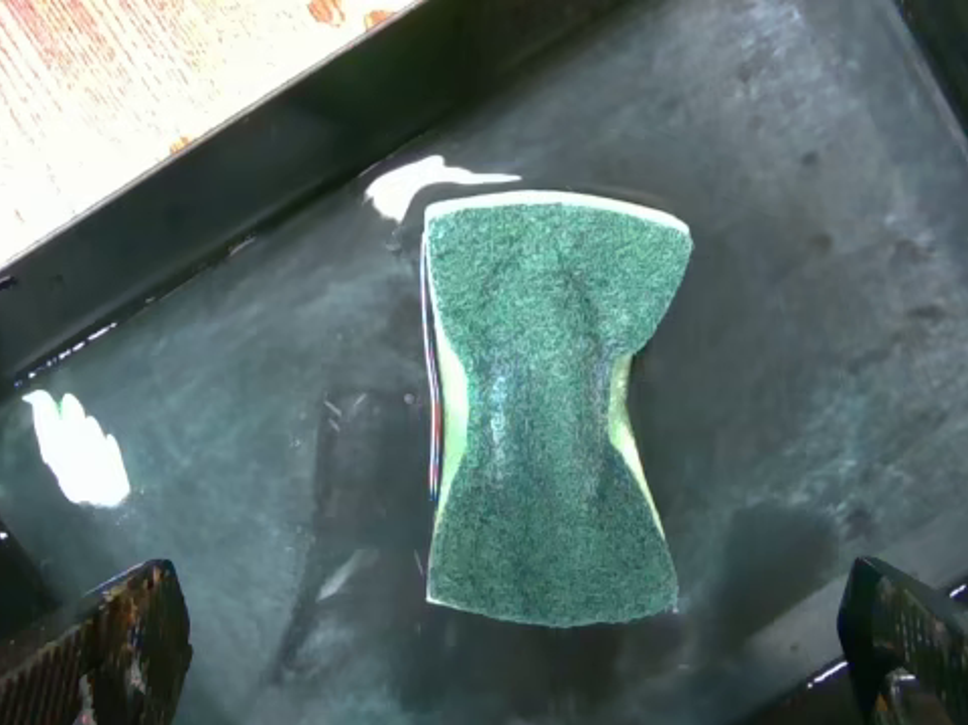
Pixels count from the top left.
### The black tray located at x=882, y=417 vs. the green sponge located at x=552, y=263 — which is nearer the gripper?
green sponge

